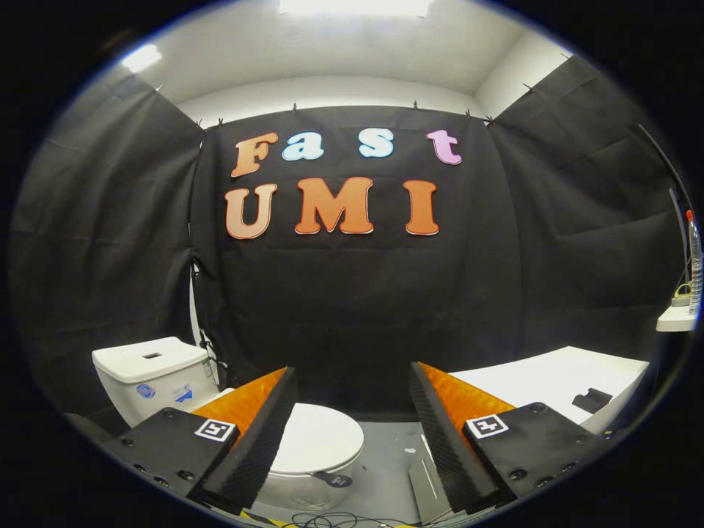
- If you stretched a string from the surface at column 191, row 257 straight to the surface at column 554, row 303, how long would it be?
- 7.3 ft
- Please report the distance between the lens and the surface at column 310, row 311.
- 4.2 ft
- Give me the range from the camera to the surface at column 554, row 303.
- 3.2 ft
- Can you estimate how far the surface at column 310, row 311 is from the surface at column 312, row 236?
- 1.5 ft
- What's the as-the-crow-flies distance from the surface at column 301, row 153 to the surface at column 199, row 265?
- 3.4 ft
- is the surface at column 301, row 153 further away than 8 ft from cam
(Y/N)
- N
